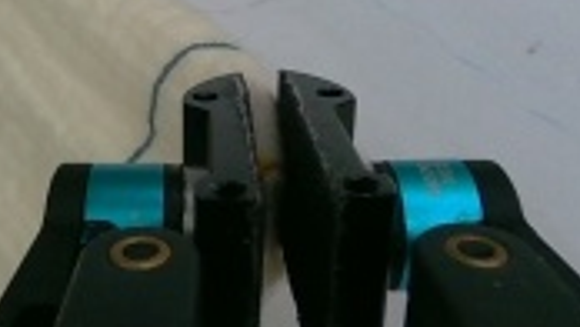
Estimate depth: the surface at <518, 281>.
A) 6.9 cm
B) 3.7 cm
A) 6.9 cm
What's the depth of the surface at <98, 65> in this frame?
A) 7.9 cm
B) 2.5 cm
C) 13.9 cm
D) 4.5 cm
C) 13.9 cm
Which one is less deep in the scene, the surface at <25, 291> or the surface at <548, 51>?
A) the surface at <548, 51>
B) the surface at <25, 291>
B) the surface at <25, 291>
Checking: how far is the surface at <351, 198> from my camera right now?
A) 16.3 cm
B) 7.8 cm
B) 7.8 cm
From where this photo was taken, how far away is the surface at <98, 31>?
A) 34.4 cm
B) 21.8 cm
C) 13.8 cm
C) 13.8 cm
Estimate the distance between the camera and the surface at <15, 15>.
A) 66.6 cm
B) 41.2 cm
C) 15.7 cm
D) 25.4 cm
C) 15.7 cm
